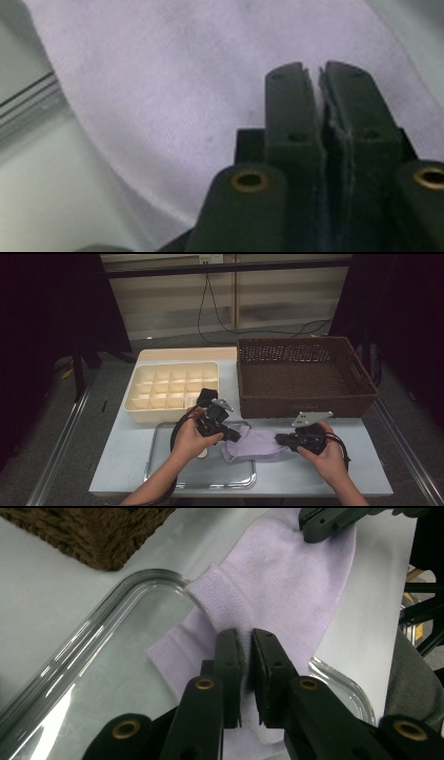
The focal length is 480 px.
From where the picture was taken, point (336, 94) is about 8.5 centimetres away.
Judging by eye, point (418, 49) is 14.7 centimetres from the camera.
Point (321, 169) has a depth from the camera of 7.3 centimetres.
The photo places point (303, 248) at a depth of 7.4 centimetres.
As the crow flies, point (303, 248) to point (336, 94) is 2.8 centimetres.
Seen from the camera, point (303, 104) lies at a depth of 8.2 centimetres.
Measured in 3D, the distance from point (100, 131) to point (41, 215) is 5.6 centimetres.
